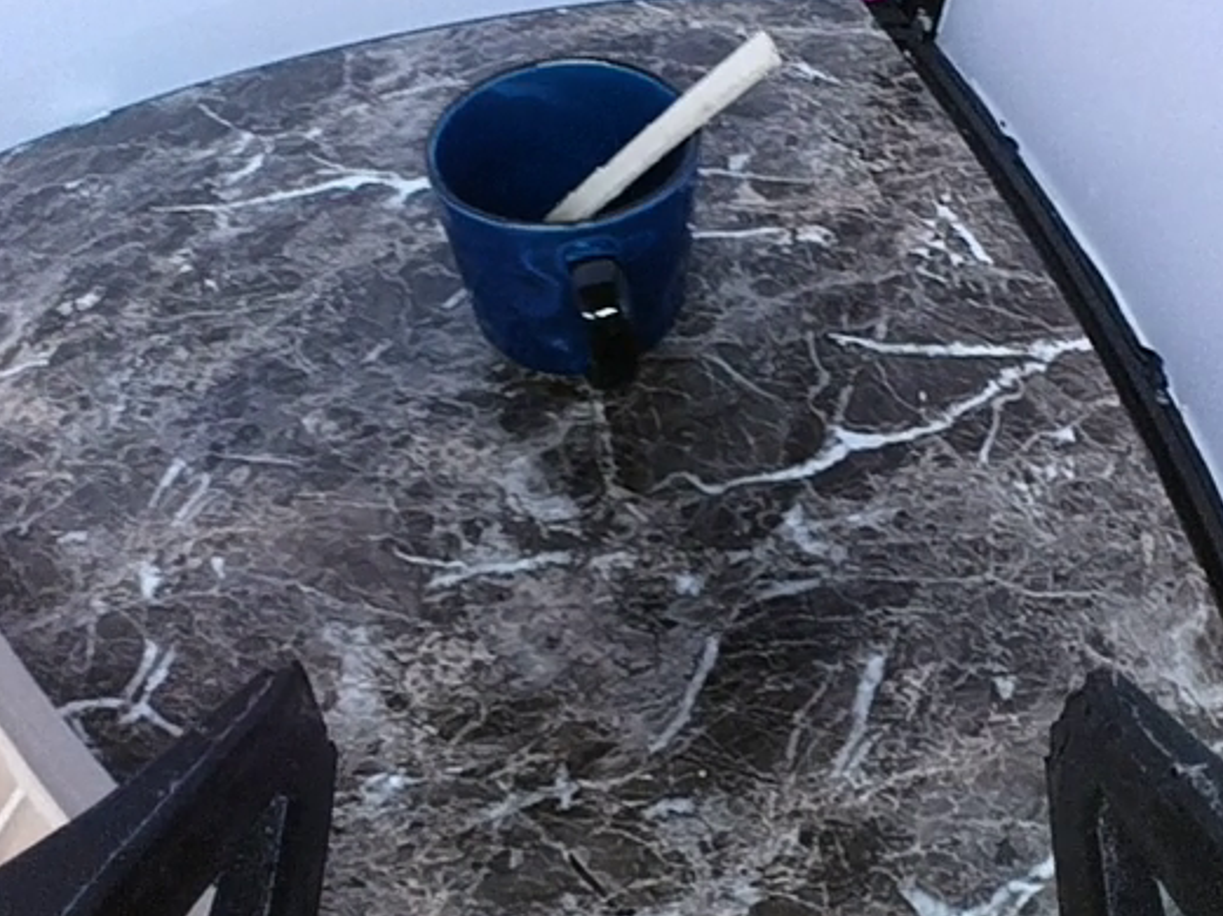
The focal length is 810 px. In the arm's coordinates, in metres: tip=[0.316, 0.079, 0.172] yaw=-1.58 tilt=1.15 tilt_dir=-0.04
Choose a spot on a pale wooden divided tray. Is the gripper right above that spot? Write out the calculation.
Pale wooden divided tray: pixel (24, 776)
Where the gripper would land: (655, 818)
Error right in the image: about -0.182 m
Error up in the image: about -0.018 m, after correcting for the viewing angle (in raw pixels, the point is above the landing spot)
Image right, in the arm's axes = (cos(yaw), sin(yaw)) = (cos(-1.58), sin(-1.58)) = (-0.009, -1.000)
Image up, in the arm's axes = (-sin(yaw), cos(yaw)) = (1.000, -0.009)
Move = error right * image right + error up * image up = -0.182 * (-0.009, -1.000) + (-0.018) * (1.000, -0.009) = (-0.016, 0.182) m
Goal = tip + move = (0.316, 0.079) + (-0.016, 0.182) = (0.300, 0.261) m
Distance to move = sqrt((-0.016)^2 + 0.182^2) = 0.183 m
Lined up (within 0.02 m)? 0.183 >= 0.02, so no
